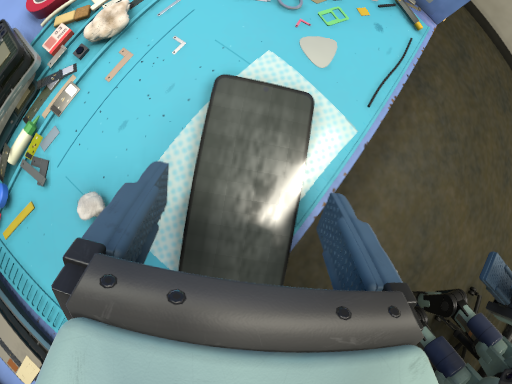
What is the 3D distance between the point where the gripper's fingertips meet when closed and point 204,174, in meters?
0.039

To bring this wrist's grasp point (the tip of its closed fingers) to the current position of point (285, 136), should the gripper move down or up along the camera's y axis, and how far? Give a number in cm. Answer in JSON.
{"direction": "up", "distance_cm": 4.3}

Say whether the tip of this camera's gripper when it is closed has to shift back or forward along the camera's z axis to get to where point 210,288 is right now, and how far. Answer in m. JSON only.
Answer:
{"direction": "back", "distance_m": 0.092}

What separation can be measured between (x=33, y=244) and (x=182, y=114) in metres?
0.170

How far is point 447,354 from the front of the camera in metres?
0.443

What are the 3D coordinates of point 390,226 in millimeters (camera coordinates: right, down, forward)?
(596, 153, 1048)

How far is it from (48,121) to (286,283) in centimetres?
97.0

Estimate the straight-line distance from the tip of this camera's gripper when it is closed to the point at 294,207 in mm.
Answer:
44

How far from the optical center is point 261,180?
180 mm

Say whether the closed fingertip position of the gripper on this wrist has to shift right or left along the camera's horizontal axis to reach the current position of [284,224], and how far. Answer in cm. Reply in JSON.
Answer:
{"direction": "right", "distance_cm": 2.5}

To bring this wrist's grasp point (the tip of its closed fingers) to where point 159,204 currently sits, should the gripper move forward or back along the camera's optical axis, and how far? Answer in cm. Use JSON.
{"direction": "back", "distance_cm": 2.1}

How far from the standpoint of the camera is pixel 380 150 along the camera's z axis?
1045mm

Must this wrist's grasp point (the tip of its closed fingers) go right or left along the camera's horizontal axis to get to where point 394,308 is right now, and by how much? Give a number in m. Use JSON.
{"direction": "right", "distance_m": 0.046}

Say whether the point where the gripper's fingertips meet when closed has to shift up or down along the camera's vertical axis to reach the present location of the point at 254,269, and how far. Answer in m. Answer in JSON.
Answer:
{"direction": "down", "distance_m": 0.051}

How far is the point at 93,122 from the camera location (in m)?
0.171

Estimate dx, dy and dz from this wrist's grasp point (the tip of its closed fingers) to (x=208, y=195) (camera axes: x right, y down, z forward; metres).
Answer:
(-0.027, -0.001, 0.022)

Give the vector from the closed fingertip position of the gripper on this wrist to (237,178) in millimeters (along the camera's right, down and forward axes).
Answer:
(-8, -13, 24)

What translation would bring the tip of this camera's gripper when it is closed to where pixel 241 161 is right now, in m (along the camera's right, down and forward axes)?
(-0.005, -0.024, 0.025)

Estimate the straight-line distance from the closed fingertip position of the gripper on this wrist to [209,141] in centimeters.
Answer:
5.2

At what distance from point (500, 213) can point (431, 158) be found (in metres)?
0.792
